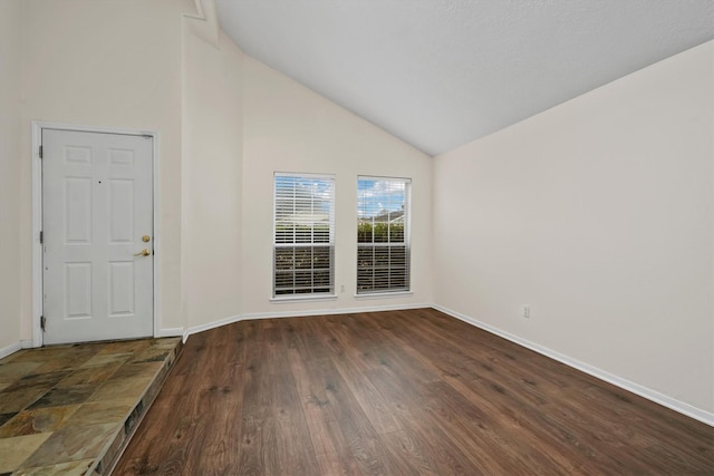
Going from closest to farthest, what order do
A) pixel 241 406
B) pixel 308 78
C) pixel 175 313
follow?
pixel 241 406
pixel 175 313
pixel 308 78

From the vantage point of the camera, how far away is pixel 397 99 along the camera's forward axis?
12.7 feet

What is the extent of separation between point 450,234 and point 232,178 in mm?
3151

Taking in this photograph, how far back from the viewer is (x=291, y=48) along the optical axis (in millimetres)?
3740

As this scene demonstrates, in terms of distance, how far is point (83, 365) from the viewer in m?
2.46

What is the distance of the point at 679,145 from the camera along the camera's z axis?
214 centimetres

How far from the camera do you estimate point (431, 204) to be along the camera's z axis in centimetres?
507

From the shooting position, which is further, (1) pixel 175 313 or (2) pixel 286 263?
(2) pixel 286 263

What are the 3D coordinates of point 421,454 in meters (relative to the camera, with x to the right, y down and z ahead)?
(0.35, 1.17, 1.69)

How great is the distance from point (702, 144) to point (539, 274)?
157 centimetres

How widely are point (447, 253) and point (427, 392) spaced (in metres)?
2.67

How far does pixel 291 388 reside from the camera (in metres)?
2.39

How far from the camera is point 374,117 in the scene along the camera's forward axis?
14.9 ft

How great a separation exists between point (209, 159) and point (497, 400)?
3.81 meters

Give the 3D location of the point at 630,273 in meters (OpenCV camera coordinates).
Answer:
(2.12, 0.28, 2.42)

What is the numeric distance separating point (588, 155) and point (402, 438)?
8.93ft

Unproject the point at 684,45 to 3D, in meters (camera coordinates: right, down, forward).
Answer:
(2.16, -1.27, 2.06)

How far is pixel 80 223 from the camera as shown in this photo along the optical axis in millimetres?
2953

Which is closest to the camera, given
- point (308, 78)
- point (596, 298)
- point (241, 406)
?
point (241, 406)

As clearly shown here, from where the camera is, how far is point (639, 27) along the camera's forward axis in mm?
2021

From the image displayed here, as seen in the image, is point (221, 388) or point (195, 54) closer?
point (221, 388)

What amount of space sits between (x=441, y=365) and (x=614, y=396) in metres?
1.26
